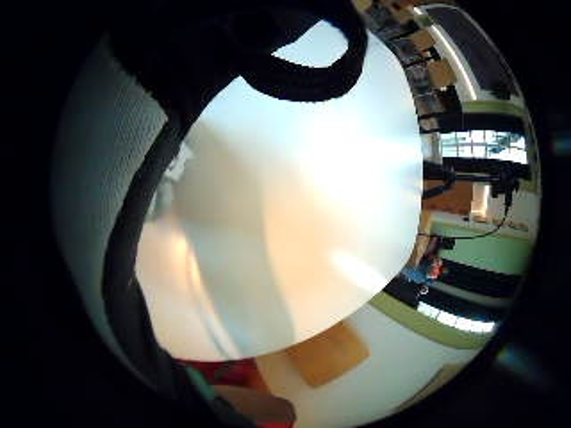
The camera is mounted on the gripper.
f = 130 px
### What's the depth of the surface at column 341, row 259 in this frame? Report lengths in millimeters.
around 175 millimeters

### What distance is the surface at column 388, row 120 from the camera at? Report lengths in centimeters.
around 18.0 centimeters

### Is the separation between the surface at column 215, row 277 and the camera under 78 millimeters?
no

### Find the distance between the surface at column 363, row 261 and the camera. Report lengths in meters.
around 0.200 meters

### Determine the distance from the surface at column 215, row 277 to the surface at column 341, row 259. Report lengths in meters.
around 0.161 meters

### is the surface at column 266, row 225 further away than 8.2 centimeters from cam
yes

